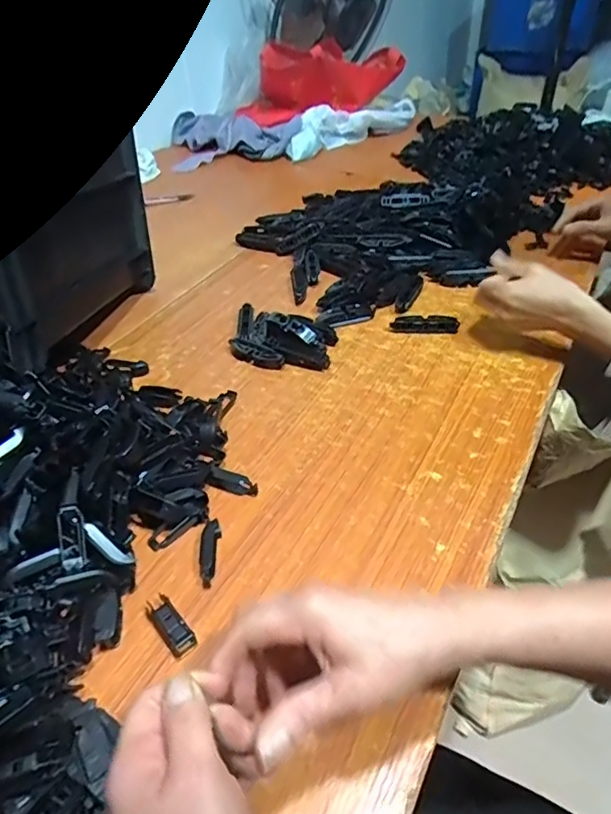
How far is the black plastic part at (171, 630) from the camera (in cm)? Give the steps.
Endpoints: (149, 604), (186, 653)
Actual size ≈ 4.5 cm
Size in the image = √((186 − 149)² + (653 − 604)²) = 61 px
Focal length ≈ 540 px
Depth = focal length × actual size ÷ size in the image = 540 × 4.5 ÷ 61 = 39.8 cm
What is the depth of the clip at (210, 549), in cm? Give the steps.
Endpoints: (215, 518), (204, 588)
Actual size ≈ 5.7 cm
Size in the image = √((215 − 204)² + (588 − 518)²) = 71 px
Depth = focal length × actual size ÷ size in the image = 540 × 5.7 ÷ 71 = 43.4 cm
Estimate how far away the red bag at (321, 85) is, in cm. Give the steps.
Endpoints: (237, 112), (405, 59)
Actual size ≈ 41.2 cm
Size in the image = √((405 − 237)² + (112 − 59)²) = 176 px
Depth = focal length × actual size ÷ size in the image = 540 × 41.2 ÷ 176 = 126.4 cm
